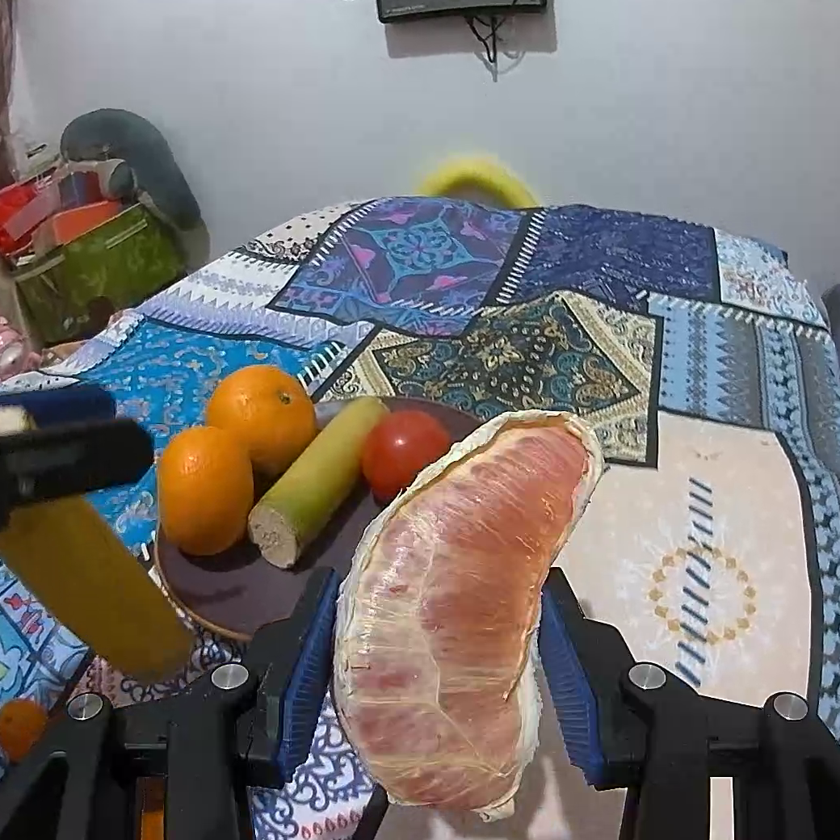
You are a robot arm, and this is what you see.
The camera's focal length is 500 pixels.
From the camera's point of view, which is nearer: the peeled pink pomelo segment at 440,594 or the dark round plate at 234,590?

Pretty sure it's the peeled pink pomelo segment.

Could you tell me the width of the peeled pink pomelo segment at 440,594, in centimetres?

About 4.2 cm across.

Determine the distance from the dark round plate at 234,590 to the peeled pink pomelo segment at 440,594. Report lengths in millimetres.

Straight line: 158 mm.

